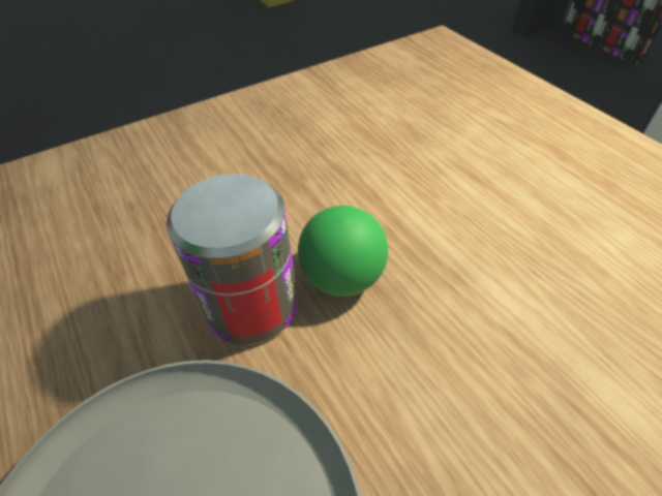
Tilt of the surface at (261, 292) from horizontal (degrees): 90
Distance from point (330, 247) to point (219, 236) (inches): 3
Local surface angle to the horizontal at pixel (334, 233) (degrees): 22
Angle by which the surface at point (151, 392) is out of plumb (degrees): 63
